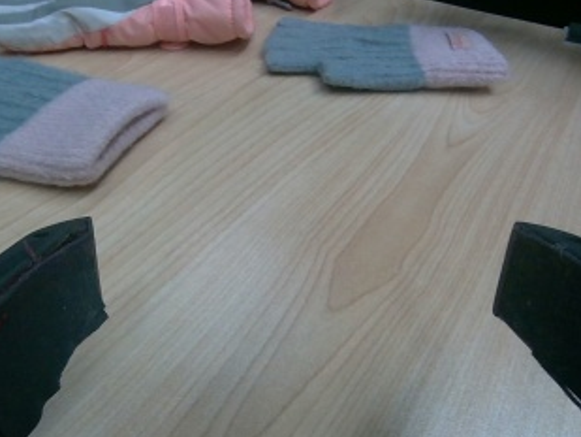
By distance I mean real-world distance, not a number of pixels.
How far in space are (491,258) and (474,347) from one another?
0.144 feet

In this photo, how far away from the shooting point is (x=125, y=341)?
0.13 metres

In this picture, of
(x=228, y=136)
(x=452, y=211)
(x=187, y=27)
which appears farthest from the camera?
(x=187, y=27)

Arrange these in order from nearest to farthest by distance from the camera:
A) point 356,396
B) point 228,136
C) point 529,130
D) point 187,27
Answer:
point 356,396 < point 228,136 < point 529,130 < point 187,27

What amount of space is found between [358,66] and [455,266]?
0.495ft

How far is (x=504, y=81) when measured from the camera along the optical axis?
0.29 meters

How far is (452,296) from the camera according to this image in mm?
153

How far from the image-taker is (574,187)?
0.21 meters

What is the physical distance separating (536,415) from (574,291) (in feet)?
0.24

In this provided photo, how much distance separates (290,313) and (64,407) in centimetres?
7.4

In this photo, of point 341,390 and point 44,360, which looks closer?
point 44,360

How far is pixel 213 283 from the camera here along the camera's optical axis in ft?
0.48

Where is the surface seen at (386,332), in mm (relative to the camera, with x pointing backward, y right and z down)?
(-139, 32, 38)

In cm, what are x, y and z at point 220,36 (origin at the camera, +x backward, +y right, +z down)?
(-27.8, -4.8, -12.6)

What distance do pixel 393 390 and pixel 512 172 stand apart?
0.459ft

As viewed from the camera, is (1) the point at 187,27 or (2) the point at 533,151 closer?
(2) the point at 533,151

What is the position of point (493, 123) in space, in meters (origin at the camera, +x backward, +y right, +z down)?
(-0.246, 0.117, -0.055)

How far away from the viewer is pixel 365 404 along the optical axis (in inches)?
4.77

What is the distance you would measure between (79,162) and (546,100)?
27.8 cm

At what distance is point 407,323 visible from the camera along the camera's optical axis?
0.467 ft

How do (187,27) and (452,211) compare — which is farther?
(187,27)

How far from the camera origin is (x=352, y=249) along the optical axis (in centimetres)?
16.5

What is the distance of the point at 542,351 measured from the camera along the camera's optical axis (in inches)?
3.16
